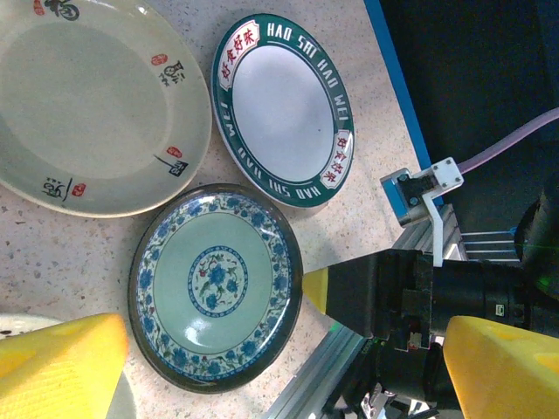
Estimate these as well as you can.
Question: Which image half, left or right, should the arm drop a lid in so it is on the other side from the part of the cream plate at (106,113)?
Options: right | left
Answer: right

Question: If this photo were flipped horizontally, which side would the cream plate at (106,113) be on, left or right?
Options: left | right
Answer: right

